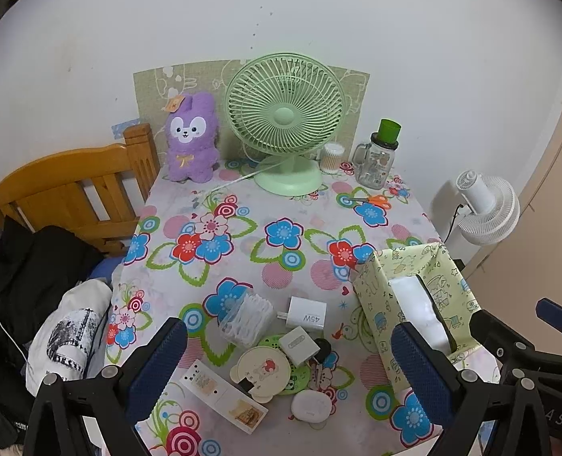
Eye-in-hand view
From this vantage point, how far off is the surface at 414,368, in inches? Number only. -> 3.1
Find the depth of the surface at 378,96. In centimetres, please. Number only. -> 57.9
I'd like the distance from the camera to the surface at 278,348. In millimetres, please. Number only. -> 323
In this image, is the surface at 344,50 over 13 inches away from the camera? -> Yes.
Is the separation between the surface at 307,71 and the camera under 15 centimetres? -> No.
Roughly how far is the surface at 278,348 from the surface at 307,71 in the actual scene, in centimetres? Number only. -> 42.9
